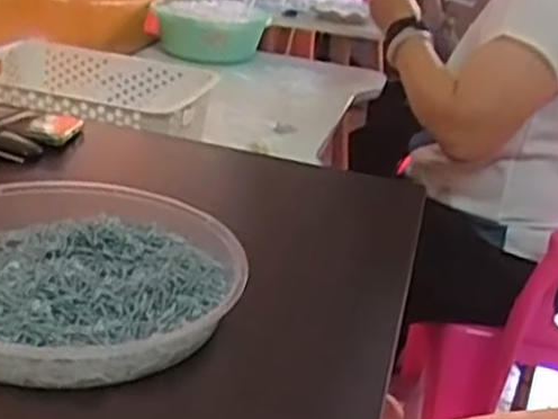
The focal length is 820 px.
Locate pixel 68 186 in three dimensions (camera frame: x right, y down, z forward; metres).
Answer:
(-0.166, -0.018, 0.645)

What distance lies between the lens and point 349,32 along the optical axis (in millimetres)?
1867

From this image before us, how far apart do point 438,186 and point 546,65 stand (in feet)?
0.82

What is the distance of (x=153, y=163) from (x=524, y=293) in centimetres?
61.0

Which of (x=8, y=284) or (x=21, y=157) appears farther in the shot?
(x=21, y=157)

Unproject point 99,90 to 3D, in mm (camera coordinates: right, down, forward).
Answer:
(-262, -173, 1193)

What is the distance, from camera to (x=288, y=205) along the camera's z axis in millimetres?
848

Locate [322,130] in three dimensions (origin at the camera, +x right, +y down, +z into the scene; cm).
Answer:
(7.2, -13.3, 137.8)

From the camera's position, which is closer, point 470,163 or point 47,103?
point 47,103

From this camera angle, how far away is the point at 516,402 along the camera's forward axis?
6.065ft

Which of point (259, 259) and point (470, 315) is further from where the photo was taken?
point (470, 315)

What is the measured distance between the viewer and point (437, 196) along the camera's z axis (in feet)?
4.23

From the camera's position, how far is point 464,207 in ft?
4.14

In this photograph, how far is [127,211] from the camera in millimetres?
660

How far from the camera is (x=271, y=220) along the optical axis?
845mm

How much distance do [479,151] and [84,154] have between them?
61.8cm

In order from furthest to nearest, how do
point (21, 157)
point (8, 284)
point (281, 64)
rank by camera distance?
point (281, 64)
point (21, 157)
point (8, 284)

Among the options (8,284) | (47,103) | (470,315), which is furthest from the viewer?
(470,315)

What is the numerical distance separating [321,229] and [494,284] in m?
0.45

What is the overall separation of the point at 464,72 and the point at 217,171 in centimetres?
44.9

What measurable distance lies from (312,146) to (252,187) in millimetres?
463

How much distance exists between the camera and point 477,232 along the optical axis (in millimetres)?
1203

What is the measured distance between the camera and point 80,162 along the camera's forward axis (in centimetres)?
83.2
